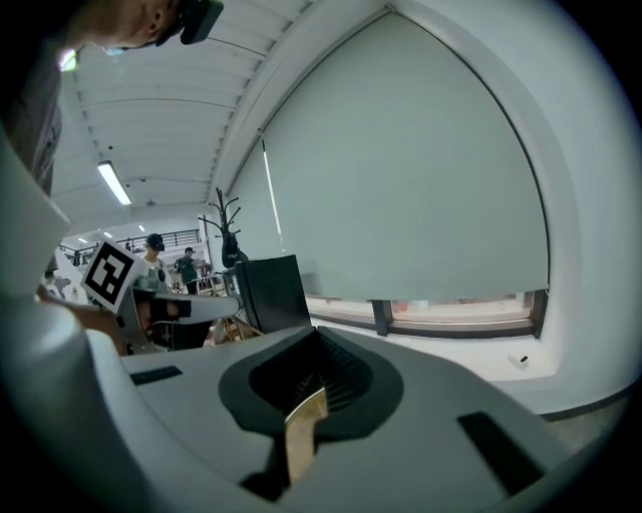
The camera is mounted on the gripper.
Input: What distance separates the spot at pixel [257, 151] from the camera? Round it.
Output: roughly 160 cm
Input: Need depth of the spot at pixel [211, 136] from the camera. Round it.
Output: roughly 157 cm
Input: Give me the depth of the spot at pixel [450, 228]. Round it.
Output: roughly 53 cm
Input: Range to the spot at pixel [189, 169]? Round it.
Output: roughly 199 cm
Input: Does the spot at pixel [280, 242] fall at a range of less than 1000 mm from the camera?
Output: nope
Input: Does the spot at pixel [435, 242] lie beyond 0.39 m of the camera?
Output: yep
